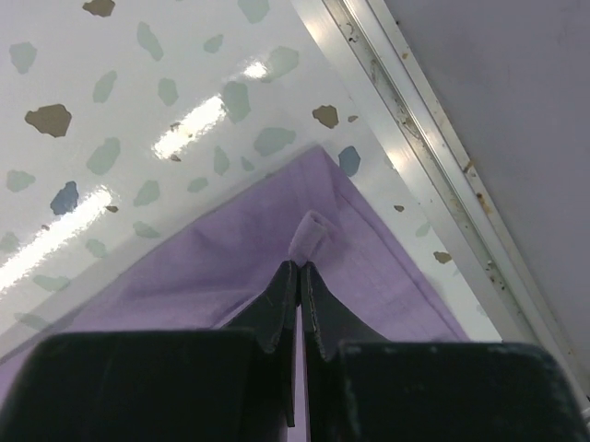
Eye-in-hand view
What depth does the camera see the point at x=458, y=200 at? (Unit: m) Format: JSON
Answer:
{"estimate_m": 0.238}
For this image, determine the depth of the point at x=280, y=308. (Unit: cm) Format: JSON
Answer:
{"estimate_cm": 9.3}
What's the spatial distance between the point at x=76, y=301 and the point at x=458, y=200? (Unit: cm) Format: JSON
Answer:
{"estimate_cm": 23.8}
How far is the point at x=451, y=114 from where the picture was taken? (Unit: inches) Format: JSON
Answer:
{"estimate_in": 9.1}
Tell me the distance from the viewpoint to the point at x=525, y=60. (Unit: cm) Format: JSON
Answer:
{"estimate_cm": 14.9}
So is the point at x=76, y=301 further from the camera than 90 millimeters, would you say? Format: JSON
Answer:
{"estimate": true}
